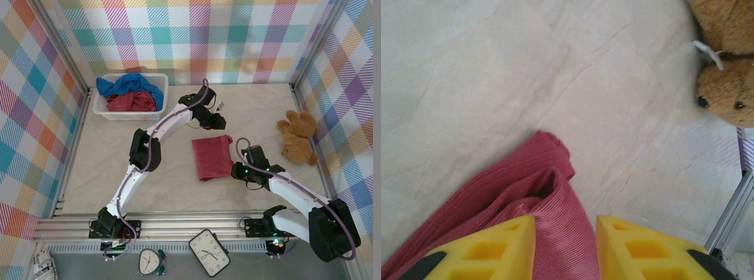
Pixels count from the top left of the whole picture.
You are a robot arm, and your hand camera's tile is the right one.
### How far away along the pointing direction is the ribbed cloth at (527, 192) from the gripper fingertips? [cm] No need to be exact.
6 cm

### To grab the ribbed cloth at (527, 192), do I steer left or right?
left

